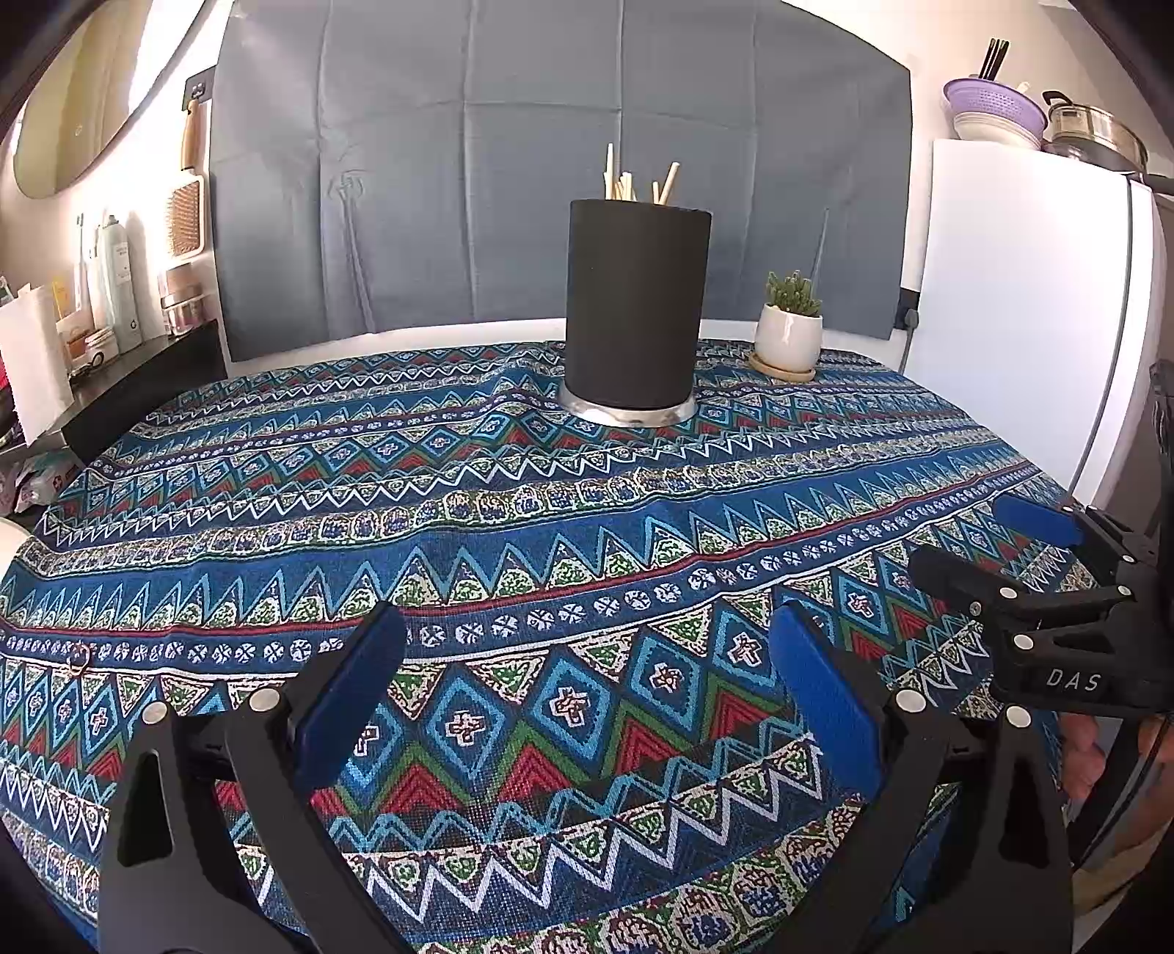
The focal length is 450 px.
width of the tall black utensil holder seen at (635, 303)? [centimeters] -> 10.0 cm
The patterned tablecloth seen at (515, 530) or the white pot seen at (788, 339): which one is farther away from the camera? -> the white pot
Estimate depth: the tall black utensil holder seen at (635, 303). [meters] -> 0.296 m
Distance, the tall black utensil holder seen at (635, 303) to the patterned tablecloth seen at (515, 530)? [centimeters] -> 17.7 cm
